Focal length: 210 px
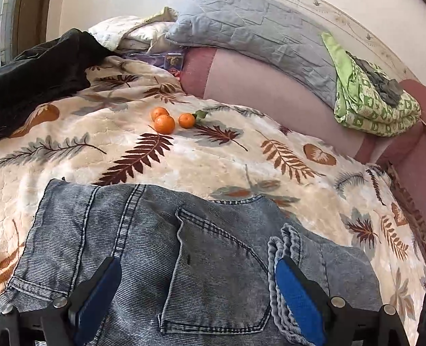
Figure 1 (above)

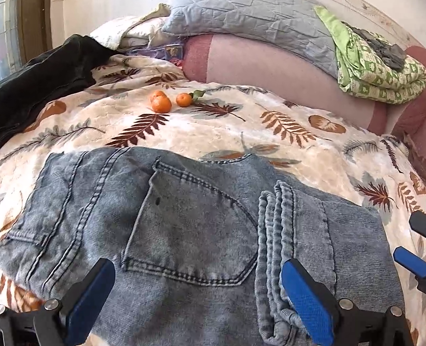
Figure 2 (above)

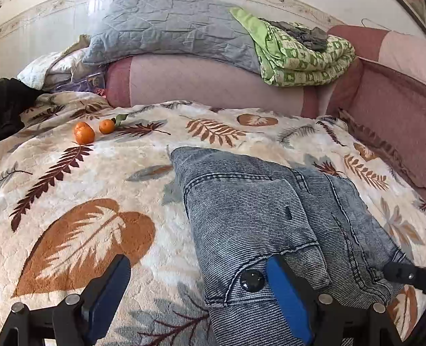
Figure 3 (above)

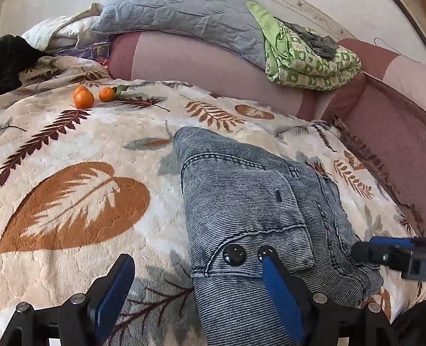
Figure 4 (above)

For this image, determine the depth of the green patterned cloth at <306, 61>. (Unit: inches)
22 inches.

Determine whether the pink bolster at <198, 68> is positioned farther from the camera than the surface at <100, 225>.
Yep.

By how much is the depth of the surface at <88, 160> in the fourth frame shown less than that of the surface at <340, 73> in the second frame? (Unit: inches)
12 inches.

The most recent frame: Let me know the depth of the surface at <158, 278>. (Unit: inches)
5 inches.

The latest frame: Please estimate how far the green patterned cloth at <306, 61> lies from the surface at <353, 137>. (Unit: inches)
13 inches.

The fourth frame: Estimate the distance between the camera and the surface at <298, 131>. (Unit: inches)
21 inches.

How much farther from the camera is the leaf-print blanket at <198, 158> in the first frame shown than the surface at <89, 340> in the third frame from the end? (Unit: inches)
9 inches.

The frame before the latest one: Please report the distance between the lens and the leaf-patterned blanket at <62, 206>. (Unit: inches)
8 inches.

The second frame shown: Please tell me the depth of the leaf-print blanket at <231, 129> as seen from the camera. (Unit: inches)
15 inches.

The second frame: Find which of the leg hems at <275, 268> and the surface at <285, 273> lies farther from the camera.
The leg hems at <275, 268>.

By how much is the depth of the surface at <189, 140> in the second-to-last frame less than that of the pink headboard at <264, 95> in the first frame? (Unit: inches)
9 inches.

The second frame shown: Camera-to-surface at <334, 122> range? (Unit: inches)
22 inches.

